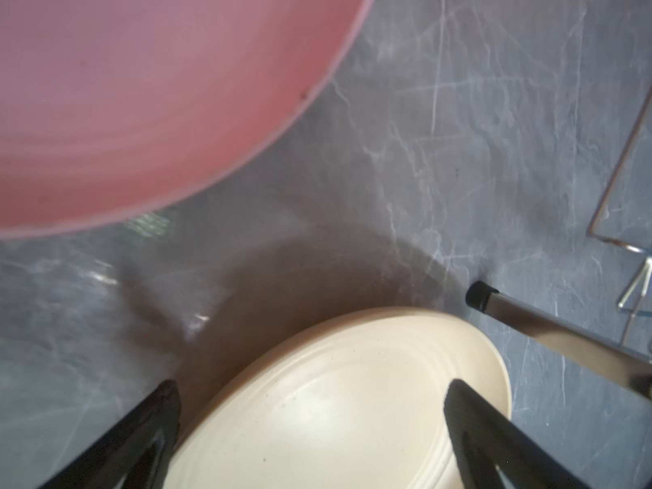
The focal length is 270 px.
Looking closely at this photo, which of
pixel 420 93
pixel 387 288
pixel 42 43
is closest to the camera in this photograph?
pixel 42 43

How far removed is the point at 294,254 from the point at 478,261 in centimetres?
11.2

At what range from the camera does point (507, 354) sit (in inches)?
7.88

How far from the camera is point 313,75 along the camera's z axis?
7.8 cm

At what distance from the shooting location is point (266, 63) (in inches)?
3.35

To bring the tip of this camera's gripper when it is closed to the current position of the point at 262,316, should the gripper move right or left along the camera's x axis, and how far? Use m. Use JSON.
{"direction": "left", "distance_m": 0.023}

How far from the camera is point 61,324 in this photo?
0.091m

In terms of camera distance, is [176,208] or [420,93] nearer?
[176,208]

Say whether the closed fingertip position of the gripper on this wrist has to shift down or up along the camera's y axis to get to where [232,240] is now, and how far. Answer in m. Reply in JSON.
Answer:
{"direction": "up", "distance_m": 0.051}

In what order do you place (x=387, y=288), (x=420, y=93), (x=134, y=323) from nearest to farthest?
(x=134, y=323)
(x=420, y=93)
(x=387, y=288)

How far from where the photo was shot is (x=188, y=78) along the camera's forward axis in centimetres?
8.4

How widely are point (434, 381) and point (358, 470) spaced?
0.064 meters

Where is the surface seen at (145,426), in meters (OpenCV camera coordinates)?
(-0.048, 0.045, 0.071)

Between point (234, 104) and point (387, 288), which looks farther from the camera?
point (387, 288)

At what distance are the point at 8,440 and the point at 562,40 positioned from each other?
290mm

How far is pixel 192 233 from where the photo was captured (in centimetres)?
10.0

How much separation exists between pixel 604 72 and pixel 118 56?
23.9cm

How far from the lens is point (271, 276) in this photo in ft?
0.381

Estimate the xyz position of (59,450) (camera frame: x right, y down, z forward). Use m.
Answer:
(-0.102, 0.074, 0.102)

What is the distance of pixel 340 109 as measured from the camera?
109mm

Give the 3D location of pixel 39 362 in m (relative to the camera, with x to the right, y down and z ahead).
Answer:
(-0.100, 0.039, 0.092)

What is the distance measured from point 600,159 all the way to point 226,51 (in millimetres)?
228

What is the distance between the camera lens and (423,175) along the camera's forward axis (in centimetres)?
13.3

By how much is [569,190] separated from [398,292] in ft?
0.429

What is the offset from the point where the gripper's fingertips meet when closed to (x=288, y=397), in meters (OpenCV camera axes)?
(-0.012, 0.015, 0.028)

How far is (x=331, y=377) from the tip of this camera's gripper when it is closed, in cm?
3.6

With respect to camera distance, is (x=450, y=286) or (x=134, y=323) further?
(x=450, y=286)
